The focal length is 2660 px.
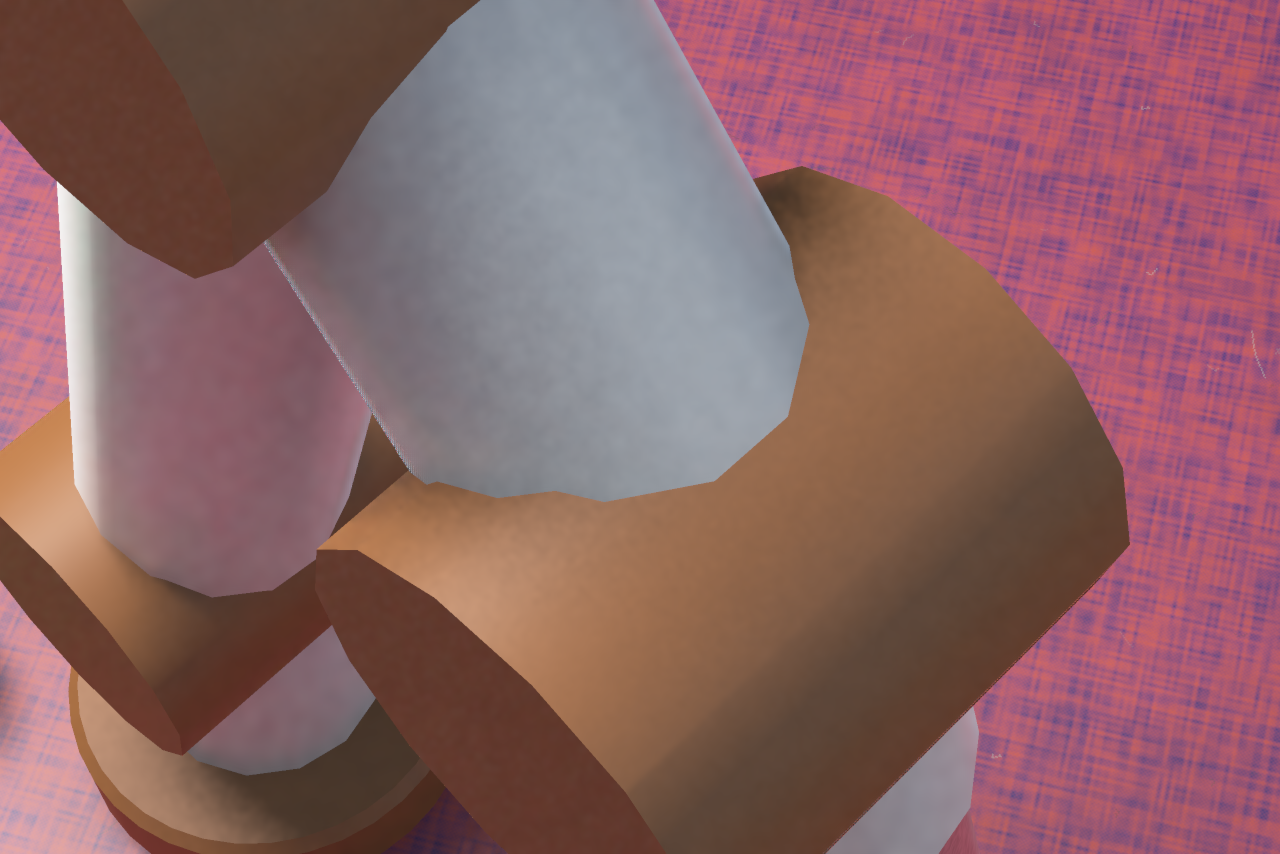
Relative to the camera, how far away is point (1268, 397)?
1009 millimetres

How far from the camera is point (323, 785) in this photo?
0.901 meters

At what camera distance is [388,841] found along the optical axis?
917mm

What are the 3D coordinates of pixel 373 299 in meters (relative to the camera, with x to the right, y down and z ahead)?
(-0.045, -0.021, 0.448)

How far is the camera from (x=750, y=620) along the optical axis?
17.85 inches

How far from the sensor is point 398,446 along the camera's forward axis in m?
0.481

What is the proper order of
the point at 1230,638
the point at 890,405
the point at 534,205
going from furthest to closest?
the point at 1230,638, the point at 890,405, the point at 534,205

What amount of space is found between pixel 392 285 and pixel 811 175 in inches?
3.79

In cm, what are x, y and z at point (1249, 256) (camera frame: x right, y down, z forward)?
(23.9, -6.7, 104.1)

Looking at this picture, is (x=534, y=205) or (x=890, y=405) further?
(x=890, y=405)

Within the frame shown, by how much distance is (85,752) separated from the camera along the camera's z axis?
0.912 meters

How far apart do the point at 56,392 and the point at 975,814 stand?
0.385 metres

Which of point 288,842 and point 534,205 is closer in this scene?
point 534,205

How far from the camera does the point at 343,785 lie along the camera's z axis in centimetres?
90.0

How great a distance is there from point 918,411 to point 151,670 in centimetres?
35.8

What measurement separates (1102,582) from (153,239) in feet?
1.902

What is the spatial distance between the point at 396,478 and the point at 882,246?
13.38 inches

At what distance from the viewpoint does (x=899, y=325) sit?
0.474 metres

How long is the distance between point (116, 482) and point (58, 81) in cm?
27.8

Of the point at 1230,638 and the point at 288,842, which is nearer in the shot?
the point at 288,842

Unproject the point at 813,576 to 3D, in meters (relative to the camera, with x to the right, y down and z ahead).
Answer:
(0.030, 0.026, 0.458)

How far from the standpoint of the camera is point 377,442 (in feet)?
2.603

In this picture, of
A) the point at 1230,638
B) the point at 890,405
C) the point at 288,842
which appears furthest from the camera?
the point at 1230,638
